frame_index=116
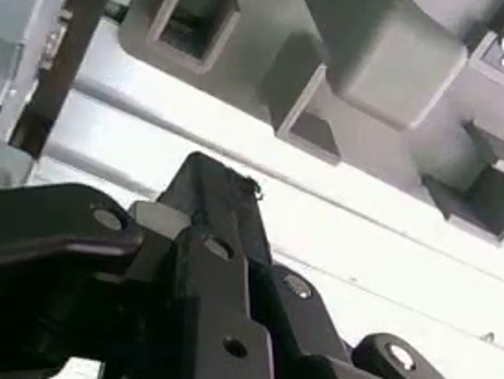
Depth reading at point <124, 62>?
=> 35cm
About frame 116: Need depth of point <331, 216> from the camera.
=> 40cm
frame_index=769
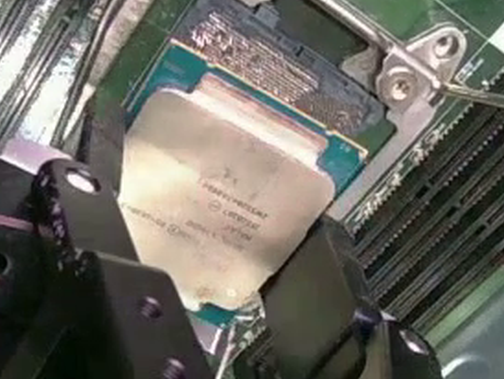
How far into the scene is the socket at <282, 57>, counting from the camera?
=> 17cm
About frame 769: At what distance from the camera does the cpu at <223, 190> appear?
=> 14cm
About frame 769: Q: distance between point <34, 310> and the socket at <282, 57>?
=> 9cm
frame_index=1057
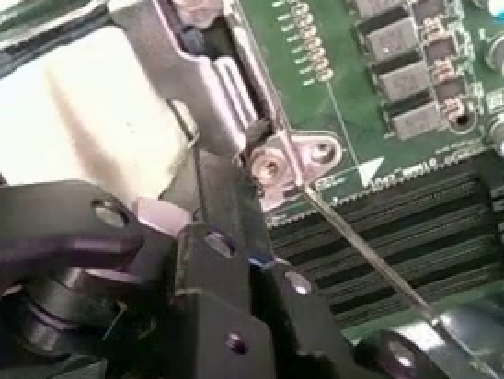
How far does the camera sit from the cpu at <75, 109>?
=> 16cm
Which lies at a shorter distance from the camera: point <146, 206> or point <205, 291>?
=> Point <205, 291>
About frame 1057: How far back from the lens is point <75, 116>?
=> 16cm
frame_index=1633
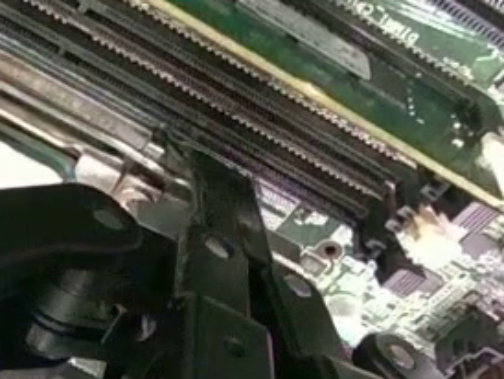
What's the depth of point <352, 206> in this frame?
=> 16cm
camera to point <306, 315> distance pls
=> 12cm
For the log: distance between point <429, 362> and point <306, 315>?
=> 2cm
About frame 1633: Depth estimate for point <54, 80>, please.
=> 15cm
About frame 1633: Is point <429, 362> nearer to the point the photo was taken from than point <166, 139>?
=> Yes
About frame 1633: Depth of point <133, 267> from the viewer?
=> 11cm
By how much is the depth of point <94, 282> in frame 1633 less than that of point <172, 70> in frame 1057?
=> 5cm
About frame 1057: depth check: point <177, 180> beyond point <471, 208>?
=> No
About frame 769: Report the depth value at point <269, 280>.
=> 16cm
